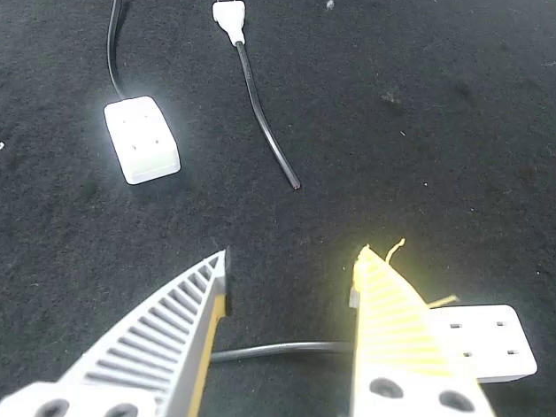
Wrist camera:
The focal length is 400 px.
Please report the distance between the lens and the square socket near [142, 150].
0.206 meters.
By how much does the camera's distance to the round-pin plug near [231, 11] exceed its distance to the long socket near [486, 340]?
0.132 meters.
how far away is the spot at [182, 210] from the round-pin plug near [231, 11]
0.178 meters.
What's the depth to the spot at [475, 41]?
0.334 meters.
